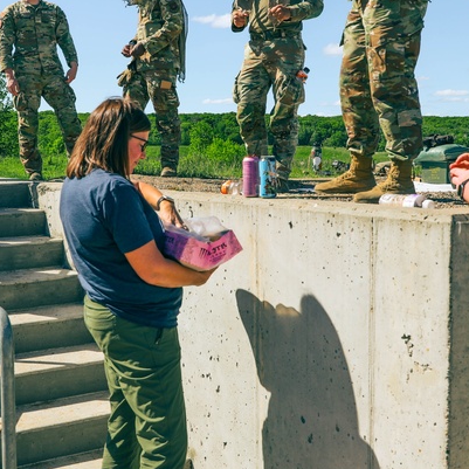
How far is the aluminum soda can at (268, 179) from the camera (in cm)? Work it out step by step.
Endpoints: (268, 156), (268, 198)
True span ≈ 23.5 cm
Span in the image = 198 - 156 = 42 px
Focal length ≈ 710 px
Depth = focal length × true span / span in the image = 710 × 23.5 / 42 = 397.3 cm
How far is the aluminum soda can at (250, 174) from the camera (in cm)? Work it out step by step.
Endpoints: (250, 156), (250, 197)
True span ≈ 23.0 cm
Span in the image = 197 - 156 = 41 px
Depth = focal length × true span / span in the image = 710 × 23.0 / 41 = 398.3 cm
